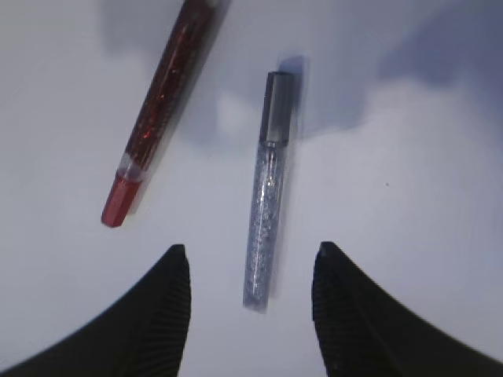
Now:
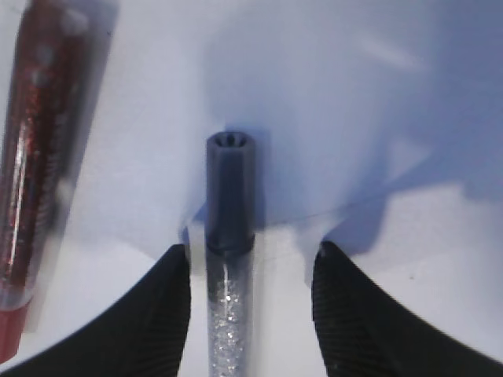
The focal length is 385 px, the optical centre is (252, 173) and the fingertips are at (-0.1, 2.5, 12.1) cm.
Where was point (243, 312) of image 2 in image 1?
[275, 192]
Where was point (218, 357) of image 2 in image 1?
[256, 225]
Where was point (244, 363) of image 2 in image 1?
[272, 235]
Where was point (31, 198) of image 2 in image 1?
[165, 100]
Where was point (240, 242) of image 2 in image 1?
[279, 140]
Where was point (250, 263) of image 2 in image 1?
[284, 156]
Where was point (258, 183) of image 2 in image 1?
[295, 106]
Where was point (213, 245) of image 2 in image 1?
[262, 139]
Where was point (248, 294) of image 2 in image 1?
[280, 179]
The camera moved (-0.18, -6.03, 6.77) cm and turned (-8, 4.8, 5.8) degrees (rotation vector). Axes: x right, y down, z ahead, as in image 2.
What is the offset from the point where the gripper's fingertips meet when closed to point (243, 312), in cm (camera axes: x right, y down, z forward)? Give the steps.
Match in image 1: (275, 192)
Lens distortion: small
With the camera's turn undone = (275, 192) rotated by (8, -4.8, -5.8) degrees = (242, 137)
Shift in y = 137 − 312 = -175 px
Pixels from centre = 137 − 173 = -36 px
Depth = (focal length × move down − pixels from centre × move ahead) / shift = (385 × (-6.03) − (-36) × 6.77) / (-175) = (-2321.55 − (-243.72)) / (-175) = -2077.83 / (-175) = 11.9 cm
Right of the camera = (x − centre x) × depth / focal length = (243 − 252) × 11.9 / 385 = -0.3 cm
Down from the camera = (y − centre y) × depth / focal length = (312 − 173) × 11.9 / 385 = 4.3 cm
From the fingertips = (right, down, depth) − fingertips = (-0.3, 4.3, 11.9) − (-0.1, 2.5, 12.1) = (-0.2, 1.8, -0.2) cm
Between the fingers? maybe
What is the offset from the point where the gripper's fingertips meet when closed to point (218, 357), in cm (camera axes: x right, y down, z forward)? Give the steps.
Match in image 1: (256, 225)
Lens distortion: small
With the camera's turn undone = (256, 225) rotated by (8, -4.8, -5.8) degrees = (226, 172)
Shift in y = 172 − 357 = -185 px
Pixels from centre = 172 − 173 = -1 px
Depth = (focal length × move down − pixels from centre × move ahead) / shift = (385 × (-6.03) − (-1) × 6.77) / (-185) = (-2321.55 − (-6.77)) / (-185) = -2314.78 / (-185) = 12.5 cm
Right of the camera = (x − centre x) × depth / focal length = (218 − 252) × 12.5 / 385 = -1.1 cm
Down from the camera = (y − centre y) × depth / focal length = (357 − 173) × 12.5 / 385 = 6.0 cm
From the fingertips = (right, down, depth) − fingertips = (-1.1, 6.0, 12.5) − (-0.1, 2.5, 12.1) = (-1.0, 3.5, 0.4) cm
Between the fingers? no
